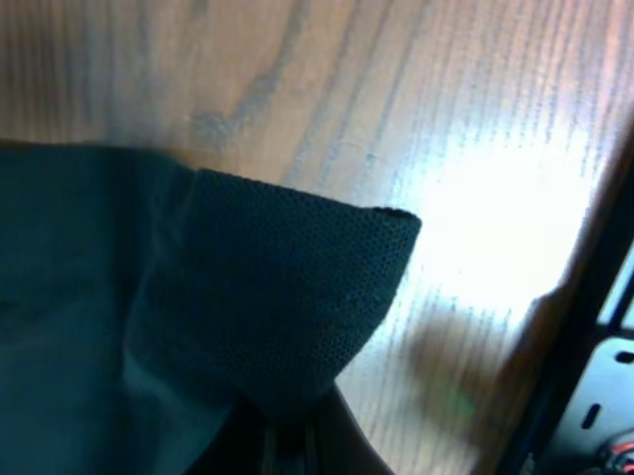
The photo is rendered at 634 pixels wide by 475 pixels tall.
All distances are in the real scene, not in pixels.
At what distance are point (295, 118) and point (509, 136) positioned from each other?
100 millimetres

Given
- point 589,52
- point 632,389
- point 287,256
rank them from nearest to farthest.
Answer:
1. point 287,256
2. point 589,52
3. point 632,389

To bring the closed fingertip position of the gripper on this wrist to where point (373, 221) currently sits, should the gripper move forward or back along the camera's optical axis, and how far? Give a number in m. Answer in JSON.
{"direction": "back", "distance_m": 0.018}

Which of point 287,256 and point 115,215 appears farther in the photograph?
point 115,215

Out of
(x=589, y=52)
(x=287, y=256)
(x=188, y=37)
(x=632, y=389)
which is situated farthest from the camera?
(x=632, y=389)

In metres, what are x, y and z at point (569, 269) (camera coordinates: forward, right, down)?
(0.229, 0.130, 0.017)

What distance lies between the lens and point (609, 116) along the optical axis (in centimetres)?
20.6

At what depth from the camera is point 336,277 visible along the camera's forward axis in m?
0.078

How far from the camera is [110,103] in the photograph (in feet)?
0.590

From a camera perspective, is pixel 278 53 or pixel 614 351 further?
pixel 614 351

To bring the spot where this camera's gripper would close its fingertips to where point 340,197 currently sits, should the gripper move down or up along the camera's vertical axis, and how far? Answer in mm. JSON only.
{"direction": "up", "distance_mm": 53}

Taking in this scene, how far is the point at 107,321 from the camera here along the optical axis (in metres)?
0.198

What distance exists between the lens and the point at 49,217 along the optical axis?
180mm

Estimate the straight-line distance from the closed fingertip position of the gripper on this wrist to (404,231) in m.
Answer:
0.045

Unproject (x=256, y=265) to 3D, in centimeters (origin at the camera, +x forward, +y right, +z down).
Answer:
(7.9, -1.1, 0.5)

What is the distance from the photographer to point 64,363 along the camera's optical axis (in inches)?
7.89

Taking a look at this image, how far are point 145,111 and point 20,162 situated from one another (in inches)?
2.29

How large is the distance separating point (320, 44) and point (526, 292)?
16.2 cm

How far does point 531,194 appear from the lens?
21.4 centimetres

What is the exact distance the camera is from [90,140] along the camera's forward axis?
18.3 centimetres

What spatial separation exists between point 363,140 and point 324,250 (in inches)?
5.12

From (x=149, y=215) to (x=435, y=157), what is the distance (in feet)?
0.435

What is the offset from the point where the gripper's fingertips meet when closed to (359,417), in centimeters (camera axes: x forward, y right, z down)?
(15.0, 3.0, 6.8)

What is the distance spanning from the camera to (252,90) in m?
0.185

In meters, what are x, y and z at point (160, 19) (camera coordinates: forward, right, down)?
(0.172, -0.065, -0.090)

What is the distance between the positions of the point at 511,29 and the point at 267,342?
0.594 ft
